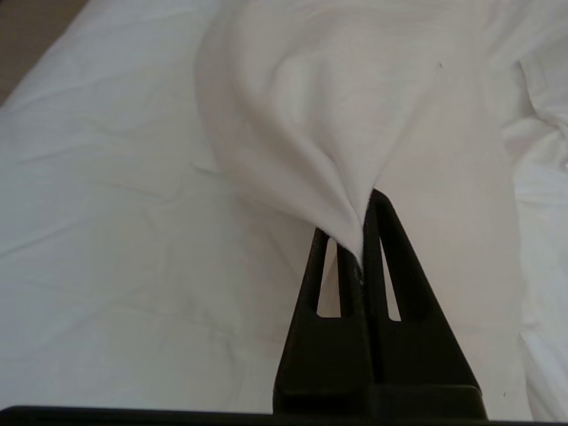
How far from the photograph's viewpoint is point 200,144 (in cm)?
45.6

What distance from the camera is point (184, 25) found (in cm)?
52.6

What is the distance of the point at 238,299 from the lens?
15.19 inches

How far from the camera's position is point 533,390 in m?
0.34

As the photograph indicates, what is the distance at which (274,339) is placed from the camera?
14.37 inches

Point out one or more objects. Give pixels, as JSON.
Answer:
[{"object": "mattress sheet", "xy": [89, 236]}, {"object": "duvet", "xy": [320, 118]}]

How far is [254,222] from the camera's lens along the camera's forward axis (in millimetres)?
418

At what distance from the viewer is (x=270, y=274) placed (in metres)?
0.40
